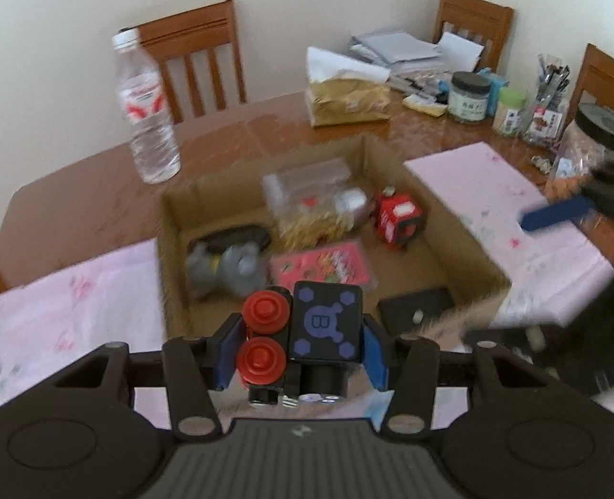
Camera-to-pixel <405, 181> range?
34.7 cm
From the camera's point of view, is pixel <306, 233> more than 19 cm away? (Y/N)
Y
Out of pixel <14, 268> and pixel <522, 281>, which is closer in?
Pixel <522, 281>
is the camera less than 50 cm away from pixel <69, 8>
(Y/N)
N
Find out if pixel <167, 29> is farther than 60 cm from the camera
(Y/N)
Y
